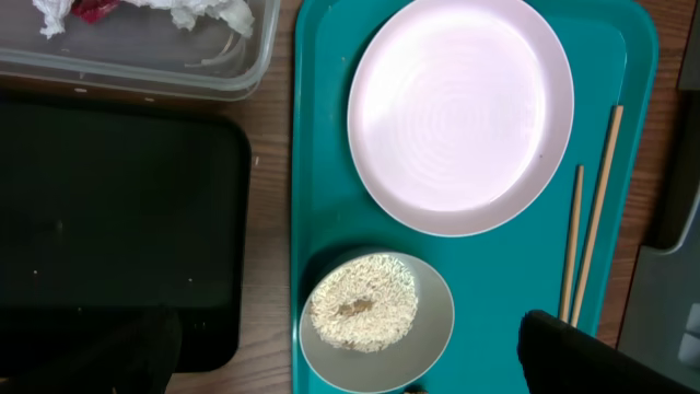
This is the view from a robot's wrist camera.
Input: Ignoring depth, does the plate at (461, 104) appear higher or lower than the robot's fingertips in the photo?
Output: higher
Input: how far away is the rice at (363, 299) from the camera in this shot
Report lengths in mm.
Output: 291 mm
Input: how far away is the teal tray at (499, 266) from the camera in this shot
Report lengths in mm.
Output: 331 mm
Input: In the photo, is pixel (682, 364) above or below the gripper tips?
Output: below
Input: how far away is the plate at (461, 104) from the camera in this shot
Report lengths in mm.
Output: 283 mm
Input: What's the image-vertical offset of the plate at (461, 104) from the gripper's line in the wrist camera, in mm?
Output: up by 15 mm
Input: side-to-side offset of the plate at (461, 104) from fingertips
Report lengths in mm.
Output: right by 88 mm
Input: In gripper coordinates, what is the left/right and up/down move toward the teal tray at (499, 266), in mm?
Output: right by 139 mm, then down by 131 mm
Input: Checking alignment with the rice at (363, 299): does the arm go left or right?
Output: right
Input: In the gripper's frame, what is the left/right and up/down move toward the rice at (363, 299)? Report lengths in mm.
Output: right by 11 mm, then down by 130 mm
